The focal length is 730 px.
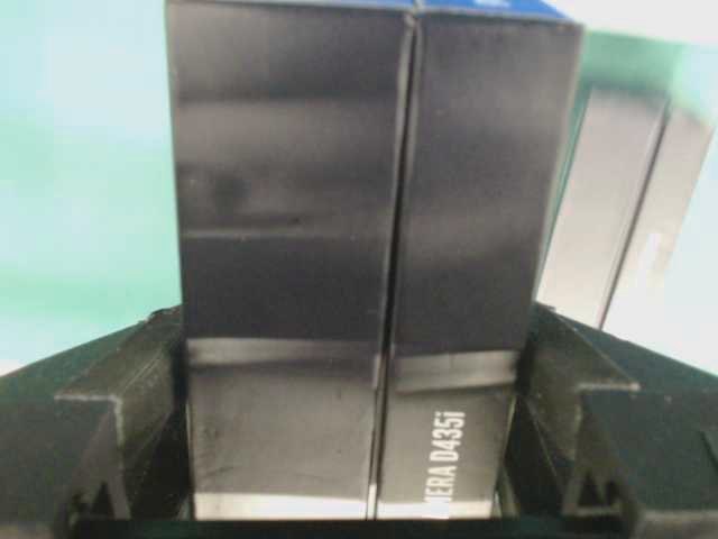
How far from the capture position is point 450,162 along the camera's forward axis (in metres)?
0.094

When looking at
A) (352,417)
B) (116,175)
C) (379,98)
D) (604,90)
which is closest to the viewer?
(379,98)

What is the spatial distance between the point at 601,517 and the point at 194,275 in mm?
61

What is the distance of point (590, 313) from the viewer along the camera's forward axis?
1.117 ft

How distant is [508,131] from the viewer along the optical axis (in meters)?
0.092

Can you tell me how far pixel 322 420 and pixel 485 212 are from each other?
0.041 metres

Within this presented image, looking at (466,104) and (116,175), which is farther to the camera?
(116,175)

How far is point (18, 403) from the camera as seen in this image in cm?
9.0

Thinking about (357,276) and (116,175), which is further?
(116,175)

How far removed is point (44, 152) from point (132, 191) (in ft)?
0.209

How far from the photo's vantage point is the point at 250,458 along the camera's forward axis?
11.6 centimetres

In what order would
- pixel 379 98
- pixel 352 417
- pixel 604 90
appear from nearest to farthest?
pixel 379 98, pixel 352 417, pixel 604 90

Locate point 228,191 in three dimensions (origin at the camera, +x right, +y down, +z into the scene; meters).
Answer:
(-0.017, -0.012, 0.095)

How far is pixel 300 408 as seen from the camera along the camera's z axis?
112 mm

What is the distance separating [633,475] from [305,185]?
52 mm

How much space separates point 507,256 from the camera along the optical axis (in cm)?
10.0

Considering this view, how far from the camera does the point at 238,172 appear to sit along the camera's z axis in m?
0.094

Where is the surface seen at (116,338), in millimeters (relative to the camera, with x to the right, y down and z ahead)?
(-38, 9, 115)

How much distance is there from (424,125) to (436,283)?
23mm

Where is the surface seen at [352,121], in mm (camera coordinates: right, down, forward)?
(0, -20, 91)

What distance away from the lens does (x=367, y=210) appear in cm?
9.7

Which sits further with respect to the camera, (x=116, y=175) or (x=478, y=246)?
(x=116, y=175)

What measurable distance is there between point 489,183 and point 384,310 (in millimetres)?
23
